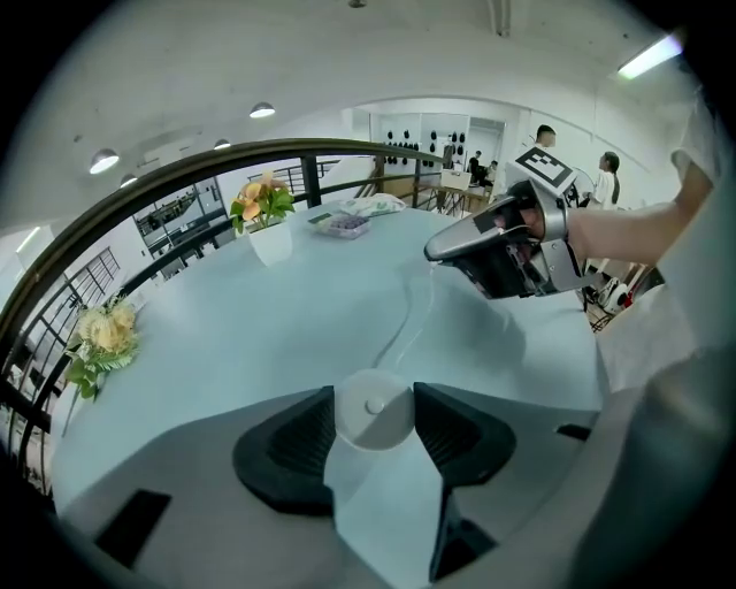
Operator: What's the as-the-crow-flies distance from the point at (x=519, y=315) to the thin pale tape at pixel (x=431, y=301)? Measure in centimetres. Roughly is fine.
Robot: 12
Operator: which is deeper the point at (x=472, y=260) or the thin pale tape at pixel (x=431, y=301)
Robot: thin pale tape at pixel (x=431, y=301)
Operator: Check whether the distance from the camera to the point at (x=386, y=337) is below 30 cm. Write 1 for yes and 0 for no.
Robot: 1
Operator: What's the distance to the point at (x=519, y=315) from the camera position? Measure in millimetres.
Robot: 187
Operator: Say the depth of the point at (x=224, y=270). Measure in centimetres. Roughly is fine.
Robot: 28
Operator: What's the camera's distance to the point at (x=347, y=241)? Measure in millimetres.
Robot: 345
